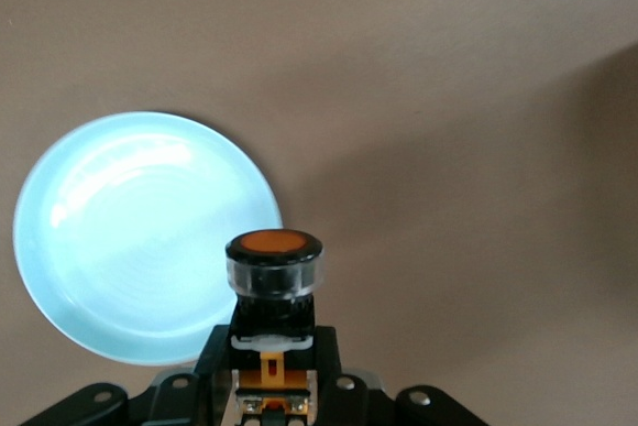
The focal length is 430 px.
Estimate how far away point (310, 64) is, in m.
0.314
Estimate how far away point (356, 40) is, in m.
0.315
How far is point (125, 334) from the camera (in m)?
0.322
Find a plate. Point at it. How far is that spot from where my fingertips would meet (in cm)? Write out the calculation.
Where the fingertips would meet: at (272, 365), depth ~ 16.4 cm
Plate: at (131, 209), depth ~ 31.0 cm
Forward = object depth - fingertip depth = 31.0 - 16.4 = 14.6 cm
Right of the fingertips ~ -11.2 cm
Down from the fingertips ~ -5.8 cm
Straight-line distance = sqrt(forward**2 + right**2 + down**2) = sqrt(14.6**2 + (-11.2)**2 + (-5.8)**2) = 19.3 cm
